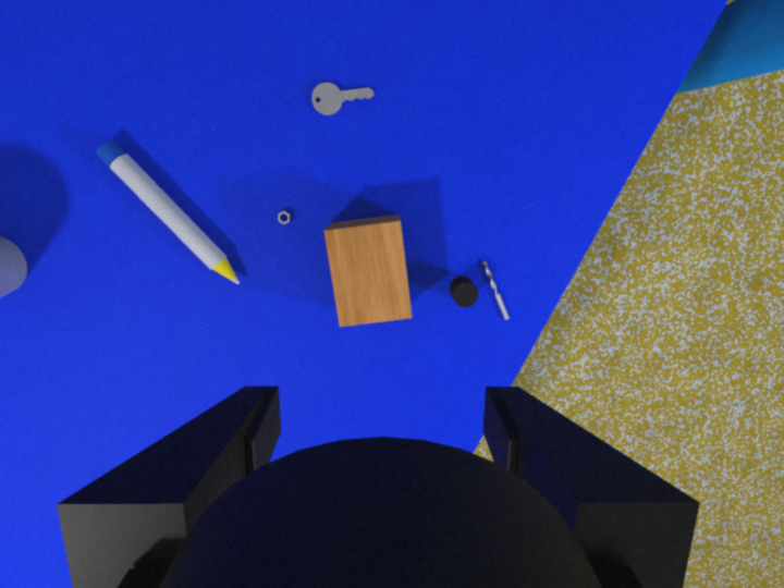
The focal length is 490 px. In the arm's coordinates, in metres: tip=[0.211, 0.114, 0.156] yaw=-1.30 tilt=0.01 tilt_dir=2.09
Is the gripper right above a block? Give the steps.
Block: pixel (368, 270)
Where the gripper would land: (385, 258)
Error right in the image ~ -0.012 m
Error up in the image ~ -0.010 m
Image right, in the arm's axes = (cos(yaw), sin(yaw)) = (cos(-1.30), sin(-1.30)) = (0.267, -0.964)
Image up, in the arm's axes = (-sin(yaw), cos(yaw)) = (0.964, 0.267)
Move = error right * image right + error up * image up = -0.012 * (0.267, -0.964) + (-0.010) * (0.964, 0.267) = (-0.013, 0.009) m
New position = tip + move = (0.211, 0.114) + (-0.013, 0.009) = (0.198, 0.123) m
Length of the move = sqrt((-0.013)**2 + 0.009**2) = 0.016 m
Lined up (within 0.02 m)? 0.016 < 0.02, so yes
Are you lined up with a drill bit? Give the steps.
Drill bit: pixel (497, 293)
Where the gripper would land: (385, 258)
Error right in the image ~ 0.097 m
Error up in the image ~ -0.038 m
Image right, in the arm's axes = (cos(yaw), sin(yaw)) = (cos(-1.30), sin(-1.30)) = (0.267, -0.964)
Image up, in the arm's axes = (-sin(yaw), cos(yaw)) = (0.964, 0.267)
Move = error right * image right + error up * image up = 0.097 * (0.267, -0.964) + (-0.038) * (0.964, 0.267) = (-0.011, -0.104) m
New position = tip + move = (0.211, 0.114) + (-0.011, -0.104) = (0.200, 0.010) m
Length of the move = sqrt((-0.011)**2 + (-0.104)**2) = 0.105 m
Lined up (within 0.02 m)? 0.105 >= 0.02, so no
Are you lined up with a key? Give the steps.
Key: pixel (335, 97)
Where the gripper would land: (385, 258)
Error right in the image ~ -0.039 m
Error up in the image ~ 0.119 m
Image right, in the arm's axes = (cos(yaw), sin(yaw)) = (cos(-1.30), sin(-1.30)) = (0.267, -0.964)
Image up, in the arm's axes = (-sin(yaw), cos(yaw)) = (0.964, 0.267)
Move = error right * image right + error up * image up = -0.039 * (0.267, -0.964) + 0.119 * (0.964, 0.267) = (0.104, 0.069) m
New position = tip + move = (0.211, 0.114) + (0.104, 0.069) = (0.315, 0.183) m
Length of the move = sqrt(0.104**2 + 0.069**2) = 0.125 m
Lined up (within 0.02 m)? 0.125 >= 0.02, so no
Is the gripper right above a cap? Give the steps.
Cap: pixel (464, 292)
Where the gripper would land: (385, 258)
Error right in the image ~ 0.065 m
Error up in the image ~ -0.032 m
Image right, in the arm's axes = (cos(yaw), sin(yaw)) = (cos(-1.30), sin(-1.30)) = (0.267, -0.964)
Image up, in the arm's axes = (-sin(yaw), cos(yaw)) = (0.964, 0.267)
Move = error right * image right + error up * image up = 0.065 * (0.267, -0.964) + (-0.032) * (0.964, 0.267) = (-0.013, -0.071) m
New position = tip + move = (0.211, 0.114) + (-0.013, -0.071) = (0.198, 0.043) m
Length of the move = sqrt((-0.013)**2 + (-0.071)**2) = 0.072 m
Lined up (within 0.02 m)? 0.072 >= 0.02, so no
